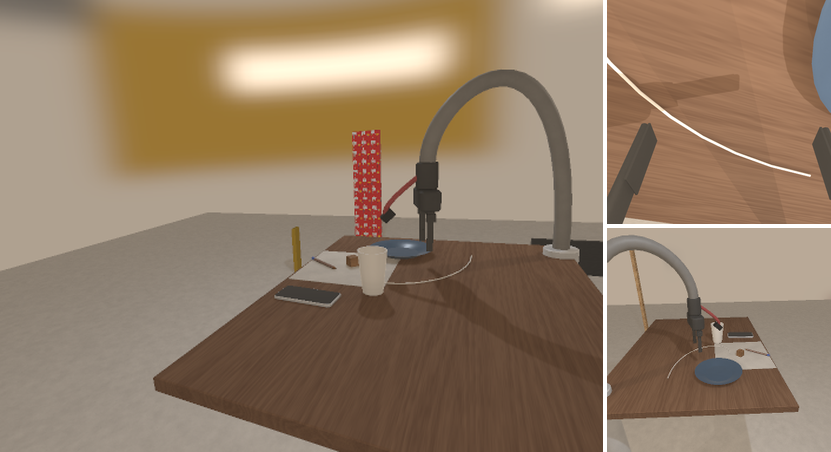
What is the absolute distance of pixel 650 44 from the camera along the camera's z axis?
16.3cm

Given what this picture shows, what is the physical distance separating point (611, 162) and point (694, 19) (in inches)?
8.99

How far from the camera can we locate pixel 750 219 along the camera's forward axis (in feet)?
1.32

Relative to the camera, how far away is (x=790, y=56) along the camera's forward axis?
0.528 feet

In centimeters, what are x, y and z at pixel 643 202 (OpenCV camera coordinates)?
(-13.2, 15.8, 37.0)

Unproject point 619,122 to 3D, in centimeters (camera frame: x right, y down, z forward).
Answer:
(-10.6, 1.1, 22.9)

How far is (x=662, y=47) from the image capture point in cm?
16.5

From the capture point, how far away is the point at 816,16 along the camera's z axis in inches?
5.47

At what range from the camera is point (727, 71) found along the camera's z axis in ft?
0.57

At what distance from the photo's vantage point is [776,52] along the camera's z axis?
0.524 ft

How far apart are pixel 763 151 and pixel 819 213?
22.4cm

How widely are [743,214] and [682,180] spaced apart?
0.16 m

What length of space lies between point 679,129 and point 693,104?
42mm

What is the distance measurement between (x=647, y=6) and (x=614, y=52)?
5.1 cm

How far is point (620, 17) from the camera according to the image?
0.15 m

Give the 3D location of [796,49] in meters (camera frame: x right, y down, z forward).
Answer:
(0.060, -0.049, 0.157)

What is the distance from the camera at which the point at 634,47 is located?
16.6cm

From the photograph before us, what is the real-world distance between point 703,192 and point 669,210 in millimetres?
100
